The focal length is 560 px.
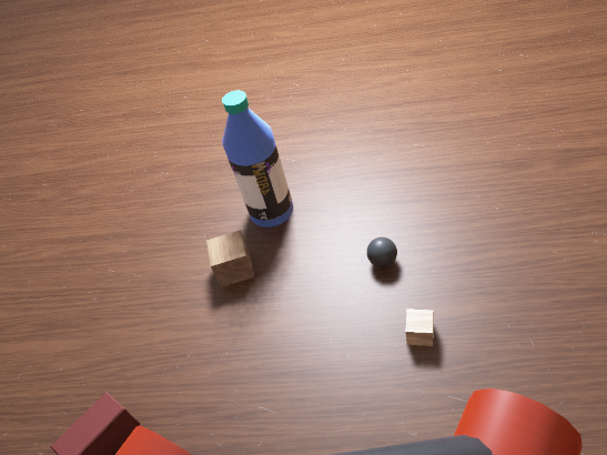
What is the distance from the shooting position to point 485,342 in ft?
2.072

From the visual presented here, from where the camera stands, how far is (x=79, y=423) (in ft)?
2.013

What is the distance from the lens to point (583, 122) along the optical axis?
2.746 feet

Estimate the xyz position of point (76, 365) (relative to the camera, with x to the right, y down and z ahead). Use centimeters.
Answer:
(-28.6, 17.4, 71.9)

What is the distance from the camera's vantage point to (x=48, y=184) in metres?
0.976

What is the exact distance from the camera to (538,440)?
25.8 centimetres

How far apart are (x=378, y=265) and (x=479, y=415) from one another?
0.438m

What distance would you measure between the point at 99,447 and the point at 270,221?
35.7 centimetres

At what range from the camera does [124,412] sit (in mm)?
618

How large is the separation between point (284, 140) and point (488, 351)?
491 mm

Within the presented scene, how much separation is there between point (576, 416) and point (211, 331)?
0.430 metres

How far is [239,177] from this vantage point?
29.54 inches

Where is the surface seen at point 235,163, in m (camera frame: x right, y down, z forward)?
(-0.088, -0.083, 0.730)

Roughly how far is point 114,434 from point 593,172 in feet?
2.300

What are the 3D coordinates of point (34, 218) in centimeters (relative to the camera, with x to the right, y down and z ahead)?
(-43.3, -1.6, 92.4)

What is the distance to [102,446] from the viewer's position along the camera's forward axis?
0.613 meters

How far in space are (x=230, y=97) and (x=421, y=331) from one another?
14.24 inches

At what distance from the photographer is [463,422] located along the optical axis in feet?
0.933
